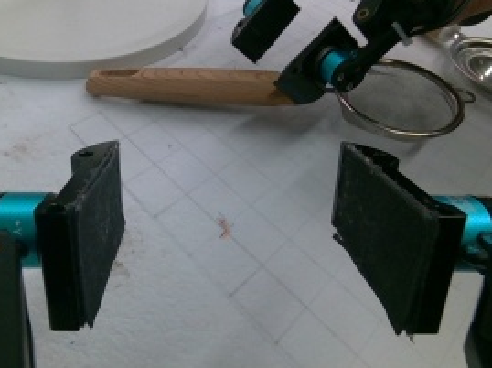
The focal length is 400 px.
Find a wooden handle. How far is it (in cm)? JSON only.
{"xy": [178, 85], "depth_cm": 21.8}
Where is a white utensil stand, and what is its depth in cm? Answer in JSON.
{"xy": [63, 6], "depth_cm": 26.8}
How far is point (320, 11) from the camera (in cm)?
32.4
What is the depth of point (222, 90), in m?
0.217
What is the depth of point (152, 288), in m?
0.158
